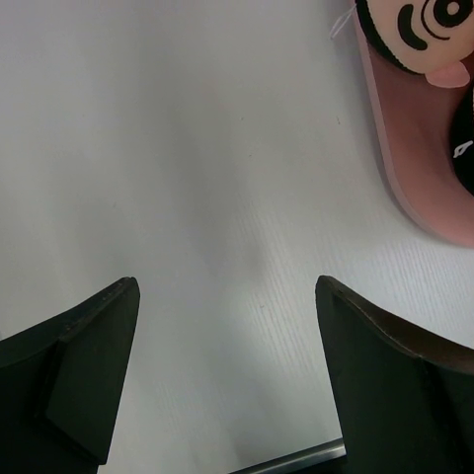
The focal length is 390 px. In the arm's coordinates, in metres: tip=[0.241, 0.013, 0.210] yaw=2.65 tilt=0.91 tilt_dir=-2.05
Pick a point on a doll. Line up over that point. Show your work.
Doll: at (426, 37)
Spot straight below the gripper: (231, 267)
Offset right in the image ≈ 0.130 m
Offset up in the image ≈ 0.156 m
Image right, in the arm's axes = (cos(yaw), sin(yaw)) = (cos(2.65), sin(2.65)) = (-0.882, 0.472)
Image up, in the arm's axes = (-sin(yaw), cos(yaw)) = (-0.472, -0.882)
Move = offset right · image right + offset up · image up = 0.130 · (-0.882, 0.472) + 0.156 · (-0.472, -0.882) = (-0.188, -0.076) m
Target = tip + move = (0.241, 0.013) + (-0.188, -0.076) = (0.053, -0.063) m
Length of the move = √((-0.188)² + (-0.076)²) = 0.203 m
Already lined up (within 0.02 m)? 0.203 ≥ 0.02, so no
